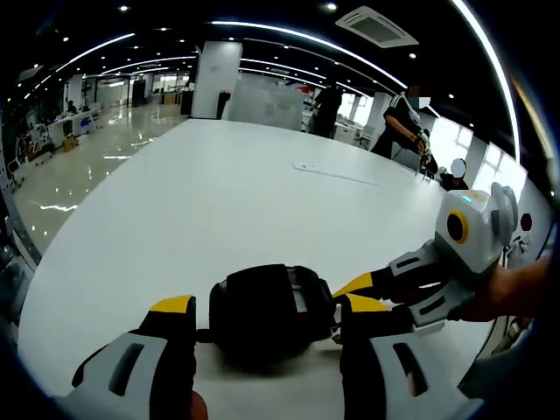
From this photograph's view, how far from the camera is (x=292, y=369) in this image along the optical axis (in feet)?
0.379

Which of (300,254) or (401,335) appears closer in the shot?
(401,335)

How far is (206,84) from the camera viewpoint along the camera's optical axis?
3.208 metres

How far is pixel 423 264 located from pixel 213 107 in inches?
179.13

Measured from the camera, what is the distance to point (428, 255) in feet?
0.434

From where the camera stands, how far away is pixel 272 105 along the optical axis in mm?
965

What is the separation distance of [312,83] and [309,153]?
591.7 cm

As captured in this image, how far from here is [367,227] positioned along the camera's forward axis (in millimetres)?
325

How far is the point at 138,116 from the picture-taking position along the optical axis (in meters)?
3.398

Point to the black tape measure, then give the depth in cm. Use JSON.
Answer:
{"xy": [272, 311], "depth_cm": 8.4}

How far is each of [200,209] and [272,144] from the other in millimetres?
451

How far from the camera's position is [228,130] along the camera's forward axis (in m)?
0.714

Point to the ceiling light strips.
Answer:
(289, 31)

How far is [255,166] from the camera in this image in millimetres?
439

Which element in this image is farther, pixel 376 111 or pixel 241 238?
pixel 376 111

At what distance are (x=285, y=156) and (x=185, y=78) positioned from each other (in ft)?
18.999

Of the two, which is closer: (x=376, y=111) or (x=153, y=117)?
(x=153, y=117)

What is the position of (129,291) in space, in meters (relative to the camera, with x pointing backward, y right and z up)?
(-0.130, -0.150, -0.080)

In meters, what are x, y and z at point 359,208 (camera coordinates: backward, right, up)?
(-0.382, 0.181, 0.010)
